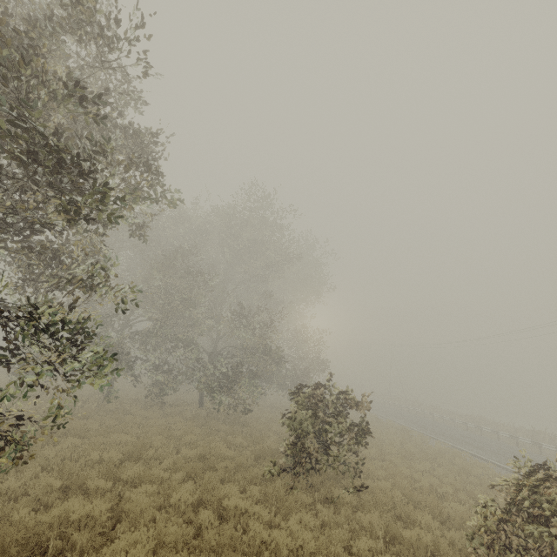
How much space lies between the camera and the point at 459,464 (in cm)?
1477

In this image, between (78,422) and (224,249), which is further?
(224,249)

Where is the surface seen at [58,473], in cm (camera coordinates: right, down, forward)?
(-592, 526, 750)

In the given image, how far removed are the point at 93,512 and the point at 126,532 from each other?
33.4 inches

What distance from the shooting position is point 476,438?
79.4 feet

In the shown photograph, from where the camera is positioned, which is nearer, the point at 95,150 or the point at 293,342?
the point at 95,150

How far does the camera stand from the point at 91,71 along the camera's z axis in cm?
683

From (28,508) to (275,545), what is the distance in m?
5.31

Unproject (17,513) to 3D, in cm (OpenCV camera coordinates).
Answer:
(-548, 495, 585)

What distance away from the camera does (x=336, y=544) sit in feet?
21.3

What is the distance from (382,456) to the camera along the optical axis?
14180mm

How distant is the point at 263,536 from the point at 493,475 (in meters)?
13.6

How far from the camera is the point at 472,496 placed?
1018cm

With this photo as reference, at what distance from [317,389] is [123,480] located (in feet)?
21.7

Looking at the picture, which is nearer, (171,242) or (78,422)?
(78,422)

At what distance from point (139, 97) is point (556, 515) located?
12.9 meters

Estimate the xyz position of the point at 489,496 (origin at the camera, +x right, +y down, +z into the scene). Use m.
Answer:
(7.66, 7.91, 10.11)

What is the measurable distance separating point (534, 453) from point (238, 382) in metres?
23.3

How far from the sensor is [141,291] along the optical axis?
5000mm

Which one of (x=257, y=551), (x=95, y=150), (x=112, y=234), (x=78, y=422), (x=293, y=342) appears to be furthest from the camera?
(x=293, y=342)

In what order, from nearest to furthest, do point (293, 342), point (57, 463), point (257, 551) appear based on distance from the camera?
point (257, 551) → point (57, 463) → point (293, 342)

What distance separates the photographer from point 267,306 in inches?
1041

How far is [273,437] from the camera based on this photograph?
14.9 metres
